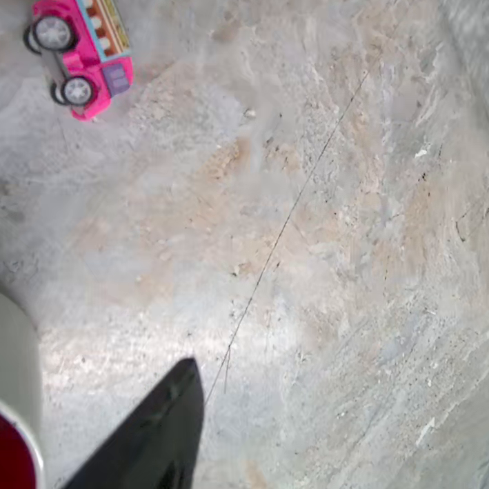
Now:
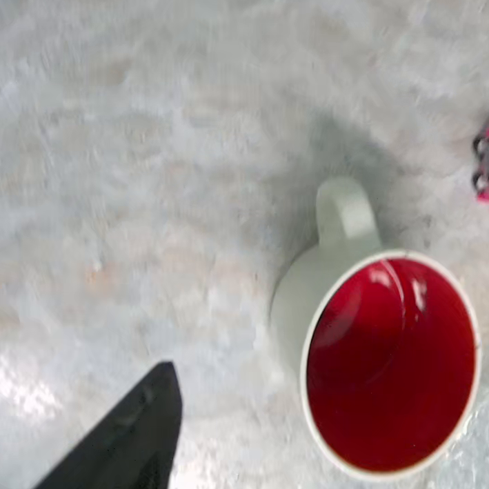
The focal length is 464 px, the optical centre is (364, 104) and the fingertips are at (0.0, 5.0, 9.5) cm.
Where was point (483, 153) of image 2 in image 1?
[40, 51]
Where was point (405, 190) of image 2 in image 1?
out of view
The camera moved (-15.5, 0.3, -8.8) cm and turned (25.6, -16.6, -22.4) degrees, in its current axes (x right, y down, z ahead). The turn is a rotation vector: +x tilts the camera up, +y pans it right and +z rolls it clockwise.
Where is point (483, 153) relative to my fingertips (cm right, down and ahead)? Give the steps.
Same point in image 1: (40, 51)
Lens distortion: small
Without the rotation = (40, 51) rotated by (-25.6, 16.6, 22.4) degrees = (209, 170)
Shift in x = 209 - 483 = -274 px
Pixels from centre = 209 - 364 = -155 px
Depth = (focal length × move right - pixels from centre × move ahead) / shift = (464 × (-15.5) - (-155) × (-8.8)) / (-274) = (-7192 - 1364) / (-274) = -8556 / (-274) = 31.2 cm
Right of the camera ≈ 8.0 cm
Down from the camera ≈ 3.1 cm
Offset = (right, down, depth) - fingertips = (8.0, 3.1, 31.2) - (0.0, 5.0, 9.5) = (8.0, -1.9, 21.7) cm
If I closed now, would that point be between the fingertips? no
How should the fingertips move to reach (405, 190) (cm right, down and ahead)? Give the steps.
Same point in image 1: out of view, so can't triangulate
Estimated depth ≈ 29.5 cm
Right of the camera ≈ 2.6 cm
Down from the camera ≈ 5.1 cm
Offset = (right, down, depth) - fingertips = (2.6, 5.1, 29.5) - (0.0, 5.0, 9.5) = (2.6, 0.1, 20.0) cm
If I closed now, would that point be between the fingertips? no
